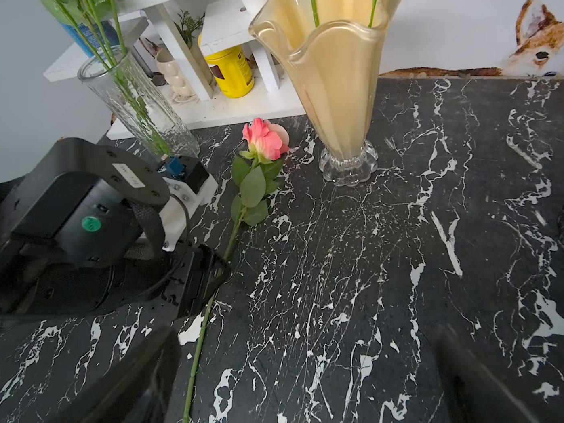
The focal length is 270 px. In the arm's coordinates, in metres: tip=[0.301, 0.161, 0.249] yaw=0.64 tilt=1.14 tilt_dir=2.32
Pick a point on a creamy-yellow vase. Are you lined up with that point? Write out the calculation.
Creamy-yellow vase: at (328, 56)
Where the gripper would land if it went straight down: (361, 387)
Gap right in the picture ≈ 0.010 m (as if seen from straight overhead; perspective puts the point's pixel left of the landing spot)
Gap up in the picture ≈ 0.214 m
Picture right, in the arm's axes = (cos(yaw), sin(yaw)) = (cos(0.64), sin(0.64)) = (0.802, 0.597)
Picture up, in the arm's axes = (-sin(yaw), cos(yaw)) = (-0.597, 0.802)
Move = gap right × picture right + gap up × picture up = 0.010 × (0.802, 0.597) + 0.214 × (-0.597, 0.802) = (-0.120, 0.178) m
Goal = tip + move = (0.301, 0.161) + (-0.120, 0.178) = (0.181, 0.339) m
Distance to move = √((-0.120)² + 0.178²) = 0.215 m
Lined up (within 0.02 m)? 0.215 ≥ 0.02, so no
